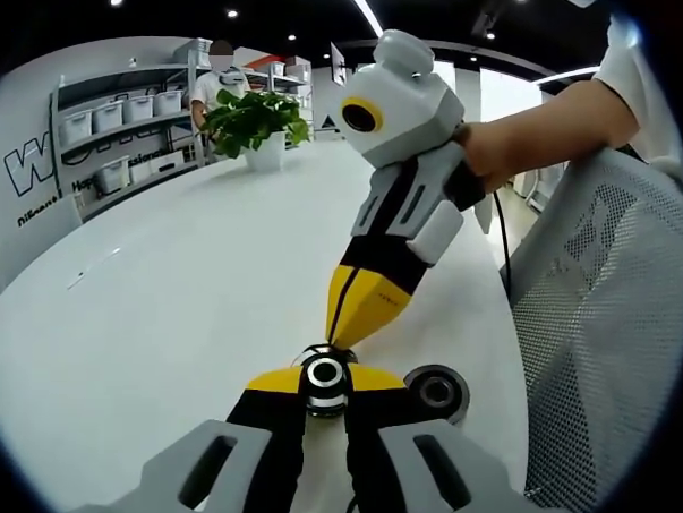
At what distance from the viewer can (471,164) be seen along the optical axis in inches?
5.54

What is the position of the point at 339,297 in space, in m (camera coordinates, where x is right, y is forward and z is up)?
(-0.001, 0.138, -0.024)

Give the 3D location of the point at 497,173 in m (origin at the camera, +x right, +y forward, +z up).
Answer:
(0.122, 0.150, 0.064)

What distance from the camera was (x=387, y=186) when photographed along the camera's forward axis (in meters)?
0.159

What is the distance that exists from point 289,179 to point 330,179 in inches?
4.36

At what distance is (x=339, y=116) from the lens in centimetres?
13.5

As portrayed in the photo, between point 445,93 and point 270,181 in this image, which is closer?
point 445,93

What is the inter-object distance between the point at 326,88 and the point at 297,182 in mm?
5128

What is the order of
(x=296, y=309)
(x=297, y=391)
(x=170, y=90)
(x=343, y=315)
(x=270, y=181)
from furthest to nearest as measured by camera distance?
(x=170, y=90)
(x=270, y=181)
(x=296, y=309)
(x=343, y=315)
(x=297, y=391)

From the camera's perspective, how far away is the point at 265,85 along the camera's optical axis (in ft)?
9.691

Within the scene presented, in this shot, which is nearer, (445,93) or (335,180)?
(445,93)

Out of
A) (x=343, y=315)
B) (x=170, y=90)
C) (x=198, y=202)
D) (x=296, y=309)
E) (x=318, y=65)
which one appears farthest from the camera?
(x=318, y=65)

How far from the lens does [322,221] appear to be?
347 millimetres

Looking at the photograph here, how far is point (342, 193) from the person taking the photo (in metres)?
0.463

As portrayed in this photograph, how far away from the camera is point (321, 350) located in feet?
0.451

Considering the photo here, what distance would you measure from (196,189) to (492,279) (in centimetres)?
74.9

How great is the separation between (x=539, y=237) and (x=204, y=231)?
45.8cm

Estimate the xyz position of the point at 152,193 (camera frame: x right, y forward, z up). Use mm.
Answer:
(-739, 703, 251)

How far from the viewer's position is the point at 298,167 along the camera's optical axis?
2.400 feet

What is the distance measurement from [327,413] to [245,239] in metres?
0.257

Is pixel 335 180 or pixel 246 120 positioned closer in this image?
pixel 335 180

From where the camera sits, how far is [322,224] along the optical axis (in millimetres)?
338
